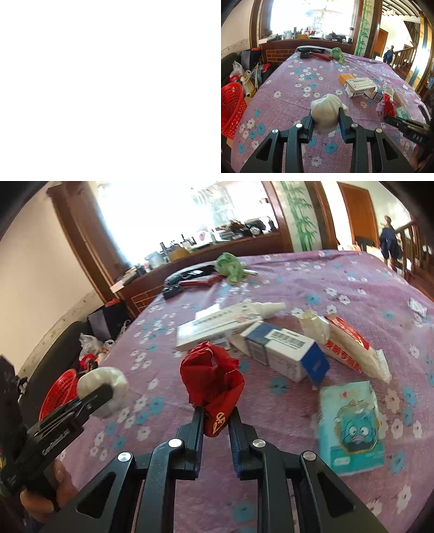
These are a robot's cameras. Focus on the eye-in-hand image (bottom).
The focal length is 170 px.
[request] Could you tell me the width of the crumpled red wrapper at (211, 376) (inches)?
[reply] To grasp the crumpled red wrapper at (211, 376), the gripper must open about 1.6 in.
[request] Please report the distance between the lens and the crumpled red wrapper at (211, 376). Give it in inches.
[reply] The camera is separated from the crumpled red wrapper at (211, 376) by 4.6 in.
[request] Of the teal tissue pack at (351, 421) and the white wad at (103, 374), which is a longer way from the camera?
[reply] Depth comparison of the teal tissue pack at (351, 421) and the white wad at (103, 374): the farther is the white wad.
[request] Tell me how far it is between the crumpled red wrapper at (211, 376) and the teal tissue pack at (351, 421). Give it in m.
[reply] distance from the crumpled red wrapper at (211, 376) to the teal tissue pack at (351, 421) is roughly 0.116 m
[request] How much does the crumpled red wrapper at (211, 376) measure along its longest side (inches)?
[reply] A ruler laid along the crumpled red wrapper at (211, 376) would read about 2.5 in.
